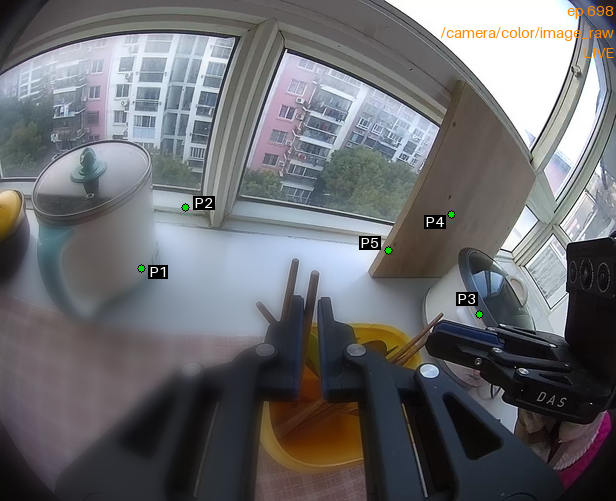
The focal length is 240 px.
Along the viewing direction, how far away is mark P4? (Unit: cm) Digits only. 42.7
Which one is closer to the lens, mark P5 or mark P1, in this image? mark P1
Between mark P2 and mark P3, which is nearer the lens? mark P3
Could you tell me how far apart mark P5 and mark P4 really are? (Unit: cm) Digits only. 16.3
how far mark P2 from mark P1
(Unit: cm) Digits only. 16.5
